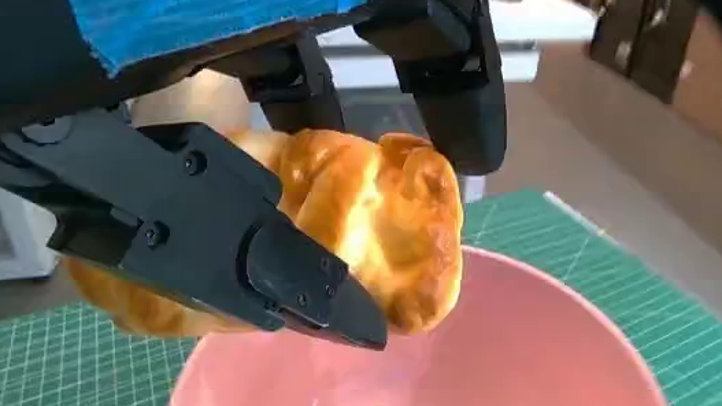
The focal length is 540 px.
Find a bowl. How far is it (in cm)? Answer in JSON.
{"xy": [525, 387], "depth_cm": 29.3}
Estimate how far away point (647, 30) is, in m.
2.908
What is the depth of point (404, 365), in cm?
31.7
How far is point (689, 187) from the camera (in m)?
2.097
